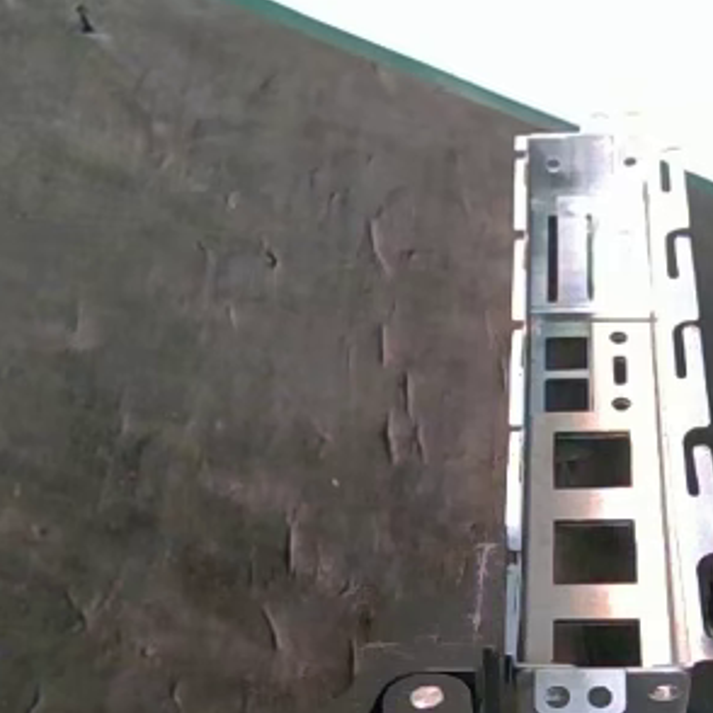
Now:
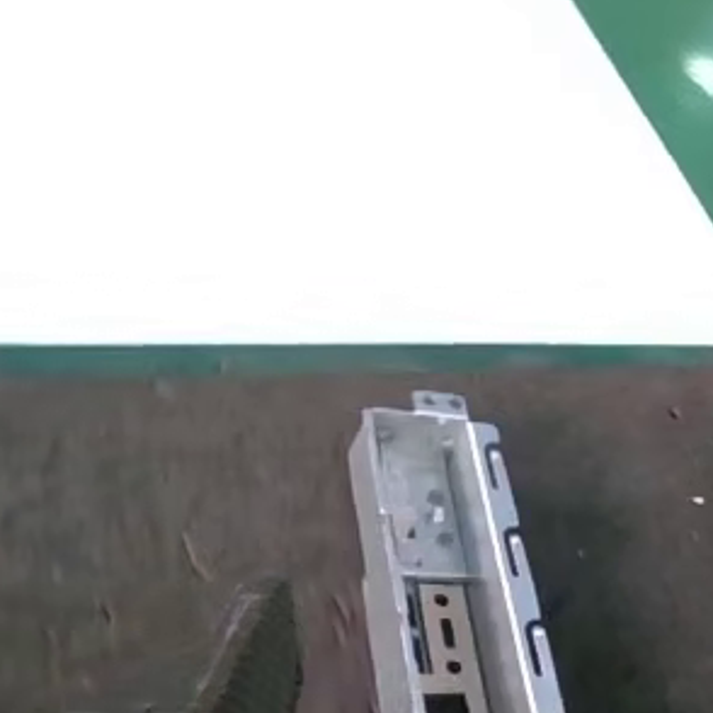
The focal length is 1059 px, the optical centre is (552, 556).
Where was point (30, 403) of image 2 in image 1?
[251, 35]
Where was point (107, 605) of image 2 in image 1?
[276, 250]
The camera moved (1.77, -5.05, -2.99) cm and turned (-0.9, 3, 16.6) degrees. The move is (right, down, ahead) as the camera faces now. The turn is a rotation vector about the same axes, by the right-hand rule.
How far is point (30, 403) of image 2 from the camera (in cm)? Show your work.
Match in image 1: (251, 35)
Lens distortion: small
With the camera's turn undone = (251, 35) rotated by (0.9, -3, -16.6) degrees = (45, 123)
Parallax in y = 123 - 403 = -280 px
Pixels from centre = 123 - 556 = -433 px
Depth = (focal length * move down - pixels from centre * move ahead) / parallax = (1059 * (-5.05) - (-433) * (-2.99)) / (-280) = (-5347.95 - 1294.67) / (-280) = -6642.62 / (-280) = 23.7 cm
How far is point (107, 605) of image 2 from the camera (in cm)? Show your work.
Match in image 1: (276, 250)
Lens distortion: small
With the camera's turn undone = (276, 250) rotated by (0.9, -3, -16.6) degrees = (135, 329)
Parallax in y = 329 - 605 = -276 px
Pixels from centre = 329 - 556 = -227 px
Depth = (focal length * move down - pixels from centre * move ahead) / parallax = (1059 * (-5.05) - (-227) * (-2.99)) / (-276) = (-5347.95 - 678.73) / (-276) = -6026.68 / (-276) = 21.8 cm
